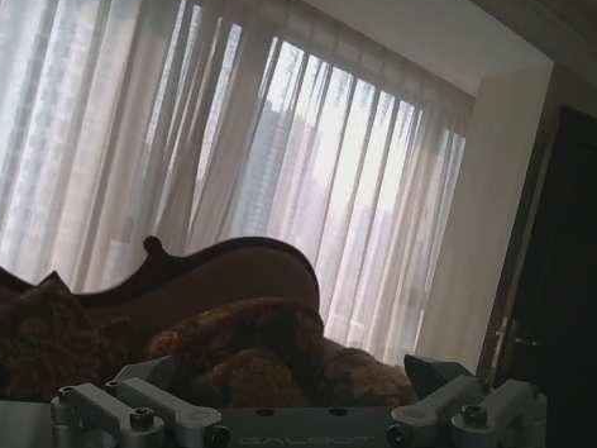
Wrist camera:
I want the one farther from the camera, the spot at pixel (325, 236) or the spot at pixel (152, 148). the spot at pixel (325, 236)
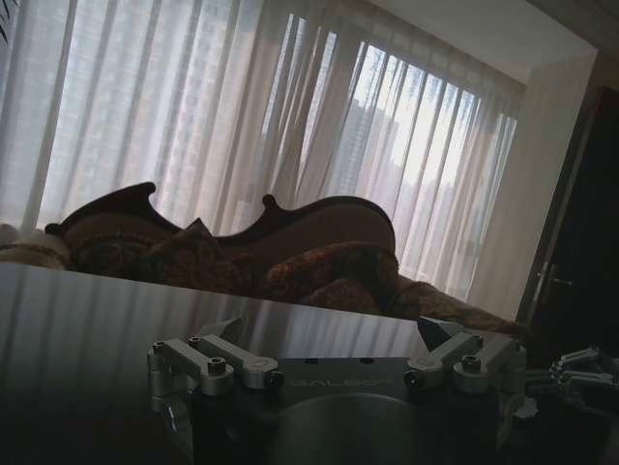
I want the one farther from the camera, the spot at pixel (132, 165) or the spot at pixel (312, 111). the spot at pixel (312, 111)
